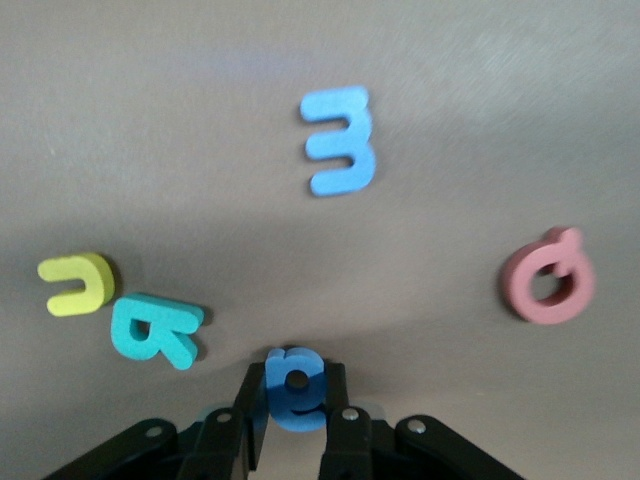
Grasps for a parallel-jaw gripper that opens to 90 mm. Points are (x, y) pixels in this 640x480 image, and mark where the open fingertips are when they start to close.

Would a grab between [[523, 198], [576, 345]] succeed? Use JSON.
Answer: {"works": true}

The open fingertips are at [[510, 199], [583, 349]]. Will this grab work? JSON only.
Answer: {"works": true}

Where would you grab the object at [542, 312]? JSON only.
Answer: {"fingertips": [[508, 338], [590, 206]]}

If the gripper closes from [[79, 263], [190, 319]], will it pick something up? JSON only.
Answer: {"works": false, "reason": "too_narrow"}

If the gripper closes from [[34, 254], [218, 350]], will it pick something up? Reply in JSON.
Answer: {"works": true}

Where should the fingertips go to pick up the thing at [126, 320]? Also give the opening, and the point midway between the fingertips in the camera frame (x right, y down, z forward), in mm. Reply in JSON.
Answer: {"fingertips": [[101, 360], [147, 263]], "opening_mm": 49, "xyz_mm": [-83, 30, 161]}

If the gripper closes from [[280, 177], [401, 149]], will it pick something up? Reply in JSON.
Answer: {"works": true}

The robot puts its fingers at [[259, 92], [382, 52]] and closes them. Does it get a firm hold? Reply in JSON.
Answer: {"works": false, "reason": "slips"}

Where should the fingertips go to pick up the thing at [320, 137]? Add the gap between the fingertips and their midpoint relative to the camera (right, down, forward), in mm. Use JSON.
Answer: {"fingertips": [[280, 150], [400, 136]], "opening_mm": 46, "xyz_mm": [7, -38, 148]}

